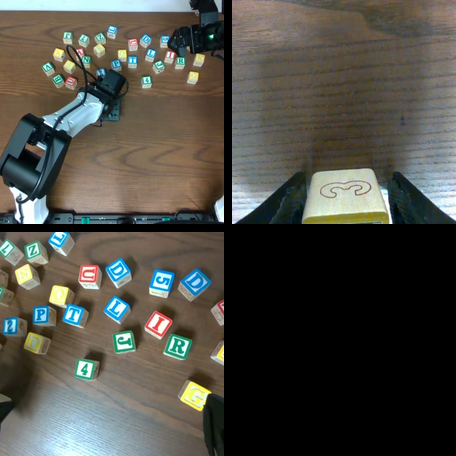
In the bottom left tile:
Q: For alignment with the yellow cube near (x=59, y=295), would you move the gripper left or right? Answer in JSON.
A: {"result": "left"}
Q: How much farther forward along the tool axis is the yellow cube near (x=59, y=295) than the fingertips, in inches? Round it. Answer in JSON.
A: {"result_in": 11}
